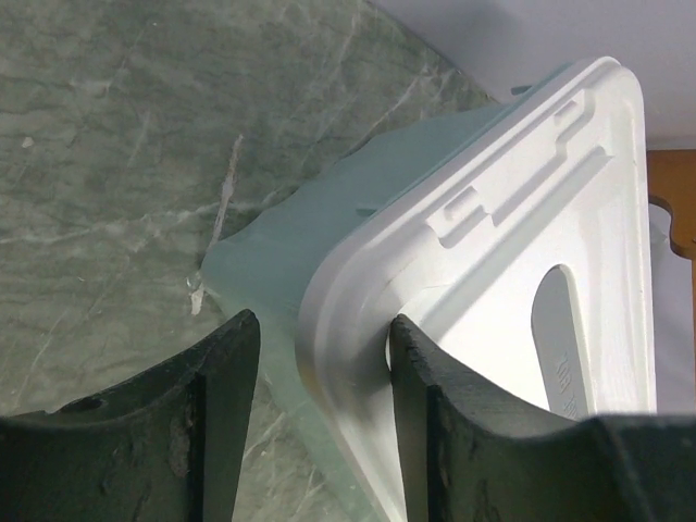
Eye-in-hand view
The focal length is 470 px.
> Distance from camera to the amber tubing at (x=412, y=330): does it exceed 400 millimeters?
This photo doesn't show any amber tubing.
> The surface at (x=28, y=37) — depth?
Around 195 millimeters.
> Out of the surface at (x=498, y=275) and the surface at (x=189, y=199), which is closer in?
Should be the surface at (x=498, y=275).
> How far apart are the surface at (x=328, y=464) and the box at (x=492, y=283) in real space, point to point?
They're about 238 millimeters apart.
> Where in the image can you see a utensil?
I can't spot any utensil.
